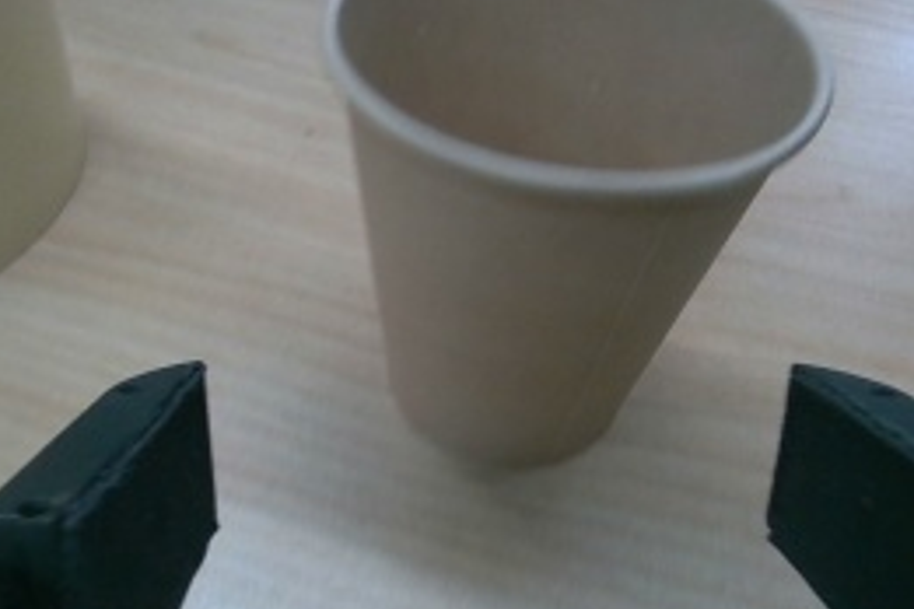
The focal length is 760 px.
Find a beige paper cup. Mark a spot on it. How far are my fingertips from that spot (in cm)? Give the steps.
Where the fingertips would meet: at (485, 400), depth ~ 11.2 cm
Beige paper cup: at (583, 82), depth ~ 15.0 cm
Ahead = object depth - fingertip depth = 15.0 - 11.2 = 3.8 cm
Right of the fingertips ~ 2.2 cm
Down from the fingertips ~ -6.1 cm
Straight-line distance = sqrt(ahead**2 + right**2 + down**2) = sqrt(3.8**2 + 2.2**2 + (-6.1)**2) = 7.5 cm
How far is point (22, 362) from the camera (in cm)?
17.1
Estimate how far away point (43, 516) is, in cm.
6.3
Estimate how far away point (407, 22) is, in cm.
13.4
